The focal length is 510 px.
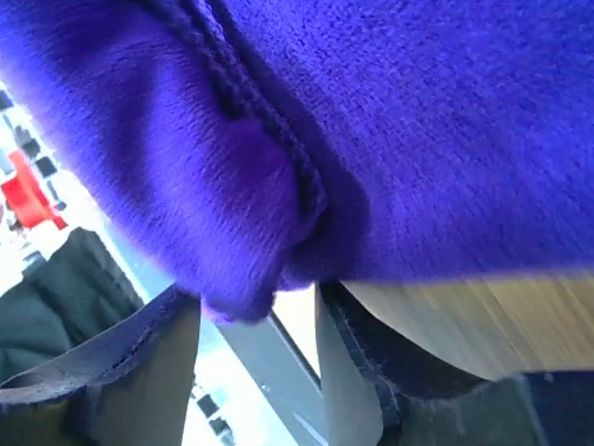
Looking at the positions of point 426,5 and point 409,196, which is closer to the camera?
point 426,5

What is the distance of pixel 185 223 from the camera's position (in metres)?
0.10

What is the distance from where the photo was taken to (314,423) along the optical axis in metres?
0.28

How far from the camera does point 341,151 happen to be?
99mm

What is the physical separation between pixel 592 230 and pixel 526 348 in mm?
32

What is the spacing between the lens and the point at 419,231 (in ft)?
0.32

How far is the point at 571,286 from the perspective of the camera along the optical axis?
77 mm

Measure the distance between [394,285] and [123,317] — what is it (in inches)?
38.51

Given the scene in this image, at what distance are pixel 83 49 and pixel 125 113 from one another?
14 mm

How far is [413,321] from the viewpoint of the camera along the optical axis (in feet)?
0.40

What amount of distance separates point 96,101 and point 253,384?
1.057 feet

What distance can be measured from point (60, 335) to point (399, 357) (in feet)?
3.22

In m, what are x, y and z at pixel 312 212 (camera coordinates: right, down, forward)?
(0.003, -0.002, 0.111)

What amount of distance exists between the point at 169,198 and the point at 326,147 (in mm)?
33

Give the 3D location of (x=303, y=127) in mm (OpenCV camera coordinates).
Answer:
(1, -20, 103)

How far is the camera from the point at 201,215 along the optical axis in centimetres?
10.0

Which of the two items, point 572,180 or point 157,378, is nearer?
point 572,180

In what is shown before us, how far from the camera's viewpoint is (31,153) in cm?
75.6

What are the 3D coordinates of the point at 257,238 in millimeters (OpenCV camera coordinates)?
(-8, 3, 102)

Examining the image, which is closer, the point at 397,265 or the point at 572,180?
the point at 572,180

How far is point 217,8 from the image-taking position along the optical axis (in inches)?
3.85
